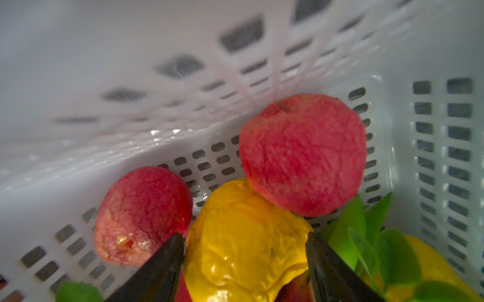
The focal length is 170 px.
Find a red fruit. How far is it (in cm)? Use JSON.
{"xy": [301, 154], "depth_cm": 6.2}
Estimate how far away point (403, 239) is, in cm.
10.3
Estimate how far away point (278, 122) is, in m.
0.067
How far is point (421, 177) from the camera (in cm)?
10.5
